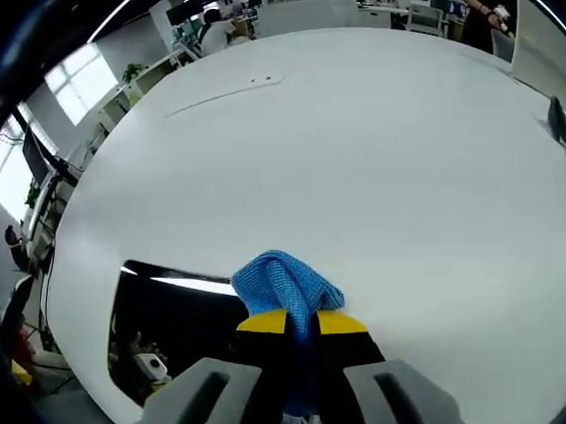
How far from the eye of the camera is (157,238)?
0.659 feet

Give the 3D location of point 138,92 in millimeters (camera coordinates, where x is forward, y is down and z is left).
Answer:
(2572, -2127, 2568)

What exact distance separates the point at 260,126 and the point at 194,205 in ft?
0.427

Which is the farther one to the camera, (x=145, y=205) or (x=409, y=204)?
(x=145, y=205)

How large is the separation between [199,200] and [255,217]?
7.3cm

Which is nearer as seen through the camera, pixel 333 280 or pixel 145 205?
pixel 333 280

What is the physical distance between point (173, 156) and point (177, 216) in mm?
121

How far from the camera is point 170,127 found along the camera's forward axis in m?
0.340

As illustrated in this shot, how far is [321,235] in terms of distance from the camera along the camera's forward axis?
16.0 cm

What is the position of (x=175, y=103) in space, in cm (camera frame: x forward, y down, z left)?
(41.9, -27.1, 26.7)

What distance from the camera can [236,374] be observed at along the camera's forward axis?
2.00 inches

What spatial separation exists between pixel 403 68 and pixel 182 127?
1.445 ft

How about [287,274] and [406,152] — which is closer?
[287,274]

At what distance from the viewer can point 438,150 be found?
176 mm

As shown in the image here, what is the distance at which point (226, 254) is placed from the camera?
0.171m

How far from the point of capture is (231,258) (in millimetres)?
168

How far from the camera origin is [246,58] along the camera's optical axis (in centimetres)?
48.8
